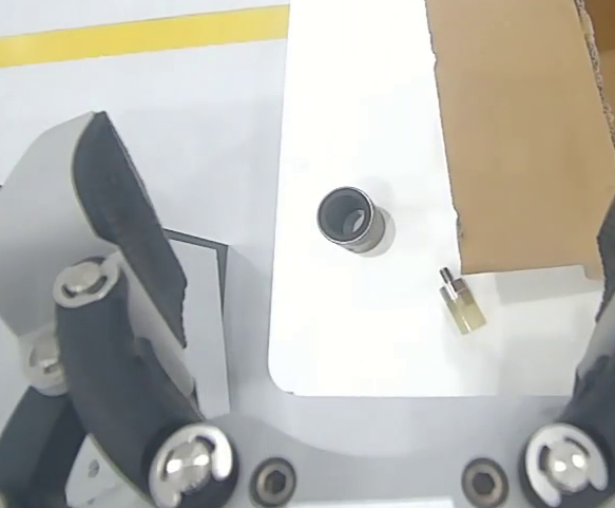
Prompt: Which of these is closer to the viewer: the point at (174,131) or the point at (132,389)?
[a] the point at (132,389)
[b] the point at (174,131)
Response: a

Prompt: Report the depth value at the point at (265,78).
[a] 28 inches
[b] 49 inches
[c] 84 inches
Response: b

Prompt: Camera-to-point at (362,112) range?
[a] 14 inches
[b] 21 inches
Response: b

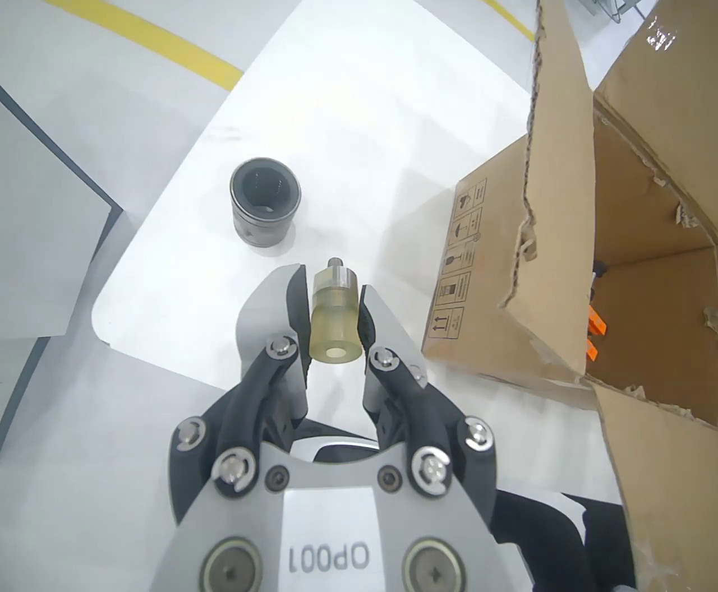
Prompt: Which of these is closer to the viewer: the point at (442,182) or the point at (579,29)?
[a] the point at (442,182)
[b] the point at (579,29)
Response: a

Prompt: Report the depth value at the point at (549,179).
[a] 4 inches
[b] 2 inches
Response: a

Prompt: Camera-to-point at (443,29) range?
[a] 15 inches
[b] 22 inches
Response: a

